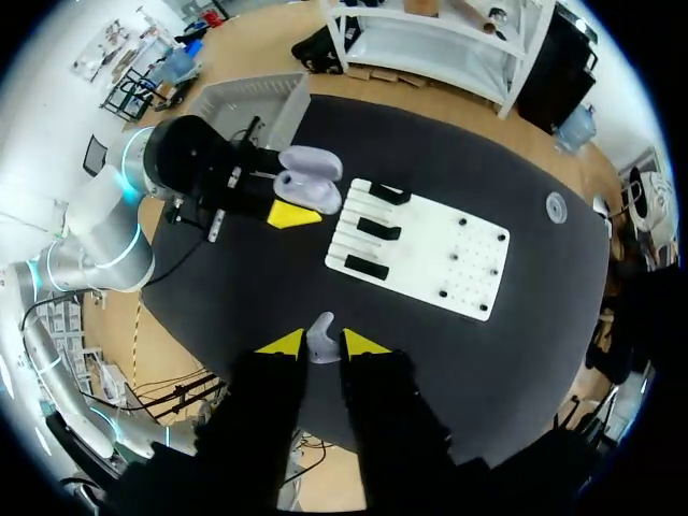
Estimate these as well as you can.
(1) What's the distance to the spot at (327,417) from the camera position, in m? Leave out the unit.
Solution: 0.348
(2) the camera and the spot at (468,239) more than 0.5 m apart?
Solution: no
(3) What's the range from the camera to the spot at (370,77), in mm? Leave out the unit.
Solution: 1226
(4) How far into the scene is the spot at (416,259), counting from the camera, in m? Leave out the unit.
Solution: 0.342
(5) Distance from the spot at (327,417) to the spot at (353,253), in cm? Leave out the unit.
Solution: 31.7
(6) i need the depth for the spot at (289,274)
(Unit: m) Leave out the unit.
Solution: 0.394
